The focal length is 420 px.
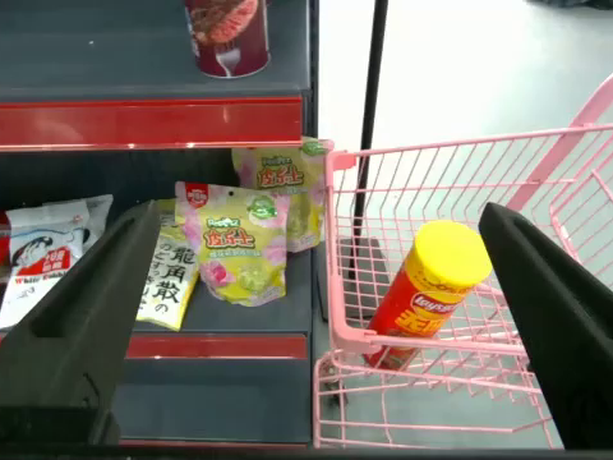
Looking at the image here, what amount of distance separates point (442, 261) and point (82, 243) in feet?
2.03

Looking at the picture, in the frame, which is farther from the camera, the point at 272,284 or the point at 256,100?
the point at 272,284

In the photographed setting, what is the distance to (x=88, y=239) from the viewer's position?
744 mm

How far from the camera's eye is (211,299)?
693 mm

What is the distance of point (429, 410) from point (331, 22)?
2138 mm

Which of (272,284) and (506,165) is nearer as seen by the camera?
(272,284)

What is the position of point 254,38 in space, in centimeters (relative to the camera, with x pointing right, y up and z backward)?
(-4.2, 15.5, -34.1)

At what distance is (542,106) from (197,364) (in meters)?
2.01

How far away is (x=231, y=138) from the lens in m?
0.36

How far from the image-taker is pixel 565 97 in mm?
2159

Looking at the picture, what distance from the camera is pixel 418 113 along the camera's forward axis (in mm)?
2036

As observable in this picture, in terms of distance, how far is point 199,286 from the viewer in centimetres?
70.7

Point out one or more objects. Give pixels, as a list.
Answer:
- cart [454, 148]

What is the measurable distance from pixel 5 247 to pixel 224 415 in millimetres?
572

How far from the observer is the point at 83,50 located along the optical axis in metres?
0.41

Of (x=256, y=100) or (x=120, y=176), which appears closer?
(x=256, y=100)

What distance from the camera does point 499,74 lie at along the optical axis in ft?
7.44

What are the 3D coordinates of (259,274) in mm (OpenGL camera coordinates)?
(-72, -68, -643)
